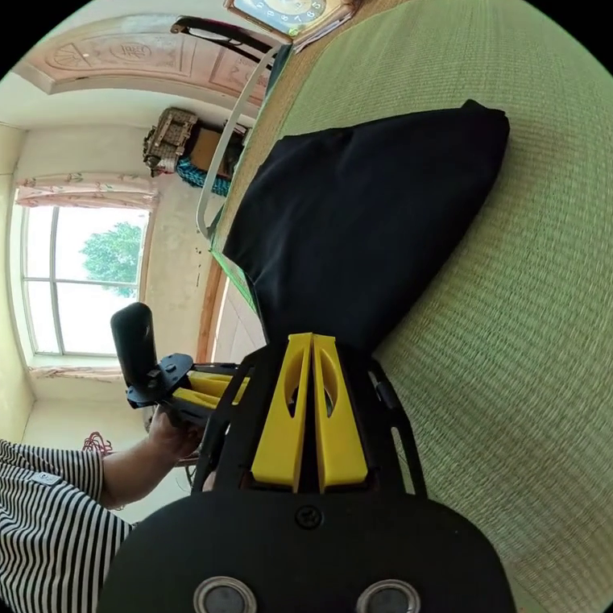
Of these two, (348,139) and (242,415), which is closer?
(242,415)

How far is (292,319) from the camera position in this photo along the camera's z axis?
256mm

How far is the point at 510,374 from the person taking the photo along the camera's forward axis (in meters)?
0.098

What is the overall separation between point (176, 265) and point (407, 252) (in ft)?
9.619

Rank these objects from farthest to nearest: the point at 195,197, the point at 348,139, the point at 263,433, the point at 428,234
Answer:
the point at 195,197, the point at 348,139, the point at 428,234, the point at 263,433

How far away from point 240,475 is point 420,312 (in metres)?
0.156

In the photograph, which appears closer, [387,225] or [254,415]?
[254,415]

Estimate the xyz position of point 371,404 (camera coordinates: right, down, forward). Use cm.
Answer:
(2.4, 3.5, 7.5)

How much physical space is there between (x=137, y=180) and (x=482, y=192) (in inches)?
114.77

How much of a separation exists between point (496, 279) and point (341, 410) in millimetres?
132

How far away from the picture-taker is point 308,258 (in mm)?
249

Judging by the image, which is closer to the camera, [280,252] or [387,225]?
[387,225]

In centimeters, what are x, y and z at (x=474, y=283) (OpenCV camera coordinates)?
(11.2, -2.0, 12.9)

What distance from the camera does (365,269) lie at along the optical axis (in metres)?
0.188

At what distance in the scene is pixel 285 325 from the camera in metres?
0.262

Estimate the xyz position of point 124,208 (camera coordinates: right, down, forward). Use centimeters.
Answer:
(-195.2, -114.4, 190.6)

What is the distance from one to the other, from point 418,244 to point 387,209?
1.64 inches

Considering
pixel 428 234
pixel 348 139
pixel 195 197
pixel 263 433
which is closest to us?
pixel 263 433

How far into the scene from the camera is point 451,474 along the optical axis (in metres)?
0.105

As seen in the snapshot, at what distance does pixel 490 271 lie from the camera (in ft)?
0.395

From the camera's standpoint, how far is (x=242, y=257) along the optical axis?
1.190 feet

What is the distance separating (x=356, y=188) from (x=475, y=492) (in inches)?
10.28

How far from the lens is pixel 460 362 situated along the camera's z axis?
127 millimetres
